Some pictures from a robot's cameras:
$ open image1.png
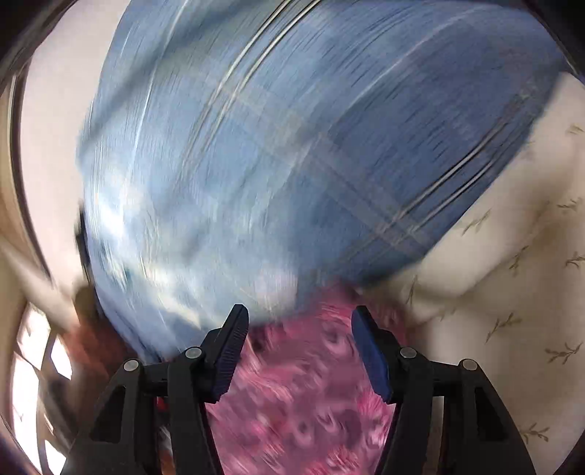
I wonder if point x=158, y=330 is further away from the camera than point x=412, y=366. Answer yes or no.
Yes.
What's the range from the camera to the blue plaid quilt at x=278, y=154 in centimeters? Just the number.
13.2
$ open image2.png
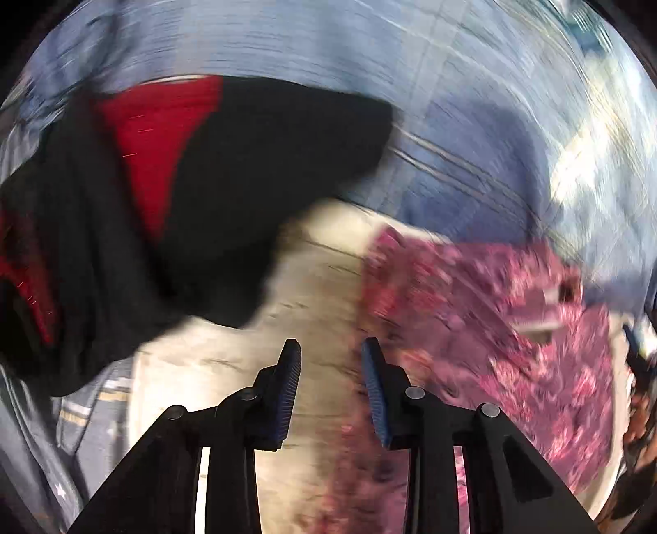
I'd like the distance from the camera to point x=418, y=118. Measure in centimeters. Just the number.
12.1
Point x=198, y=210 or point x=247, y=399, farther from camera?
point x=198, y=210
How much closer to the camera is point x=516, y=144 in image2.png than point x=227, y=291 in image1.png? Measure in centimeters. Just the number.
9.5
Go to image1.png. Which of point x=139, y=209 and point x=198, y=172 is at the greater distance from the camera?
point x=139, y=209
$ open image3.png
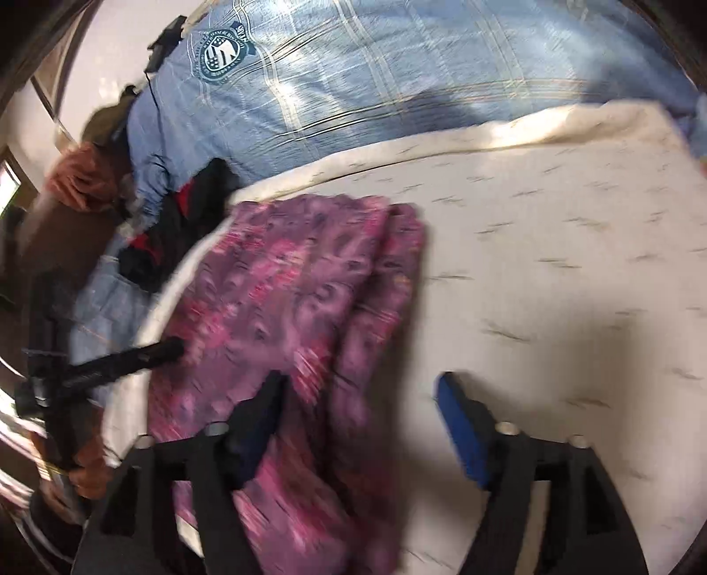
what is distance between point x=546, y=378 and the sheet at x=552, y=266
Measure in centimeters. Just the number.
6.2
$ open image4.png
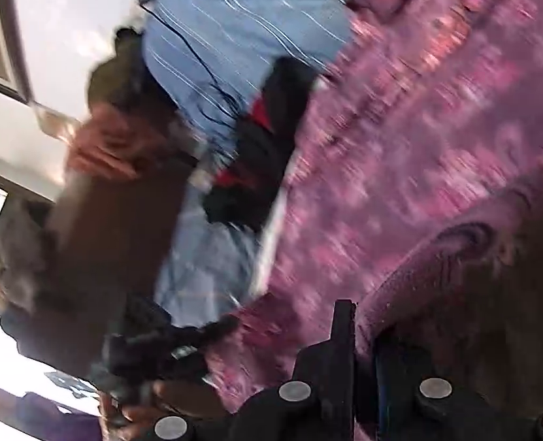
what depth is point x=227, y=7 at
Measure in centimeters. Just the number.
65.2
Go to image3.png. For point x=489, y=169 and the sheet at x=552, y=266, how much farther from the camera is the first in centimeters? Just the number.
8.2
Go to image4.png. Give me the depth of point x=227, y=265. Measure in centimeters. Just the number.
75.7
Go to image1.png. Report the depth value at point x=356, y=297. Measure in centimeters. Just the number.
17.4
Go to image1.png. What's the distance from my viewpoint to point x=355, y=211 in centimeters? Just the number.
13.9
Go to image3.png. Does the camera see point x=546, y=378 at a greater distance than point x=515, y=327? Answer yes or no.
No.
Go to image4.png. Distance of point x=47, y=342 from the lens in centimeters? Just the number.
86.5
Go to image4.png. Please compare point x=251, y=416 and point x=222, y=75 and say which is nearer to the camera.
point x=251, y=416
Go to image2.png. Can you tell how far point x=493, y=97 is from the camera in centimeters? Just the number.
11.1
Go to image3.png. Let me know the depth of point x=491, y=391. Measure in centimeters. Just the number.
10.3
